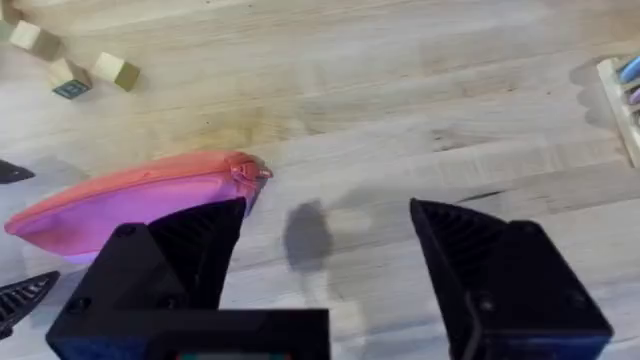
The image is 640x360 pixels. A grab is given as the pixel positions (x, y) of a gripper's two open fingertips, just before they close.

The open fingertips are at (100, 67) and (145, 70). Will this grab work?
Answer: Yes

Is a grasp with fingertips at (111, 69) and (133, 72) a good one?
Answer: No

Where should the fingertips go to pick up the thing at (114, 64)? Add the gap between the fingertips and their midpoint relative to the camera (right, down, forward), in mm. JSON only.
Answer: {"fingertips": [[113, 92], [136, 61]], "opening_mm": 45, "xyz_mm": [-236, -116, 433]}

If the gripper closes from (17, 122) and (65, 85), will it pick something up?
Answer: No

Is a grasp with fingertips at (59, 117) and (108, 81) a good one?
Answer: No

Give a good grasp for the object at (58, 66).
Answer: [[71, 114], [75, 52]]

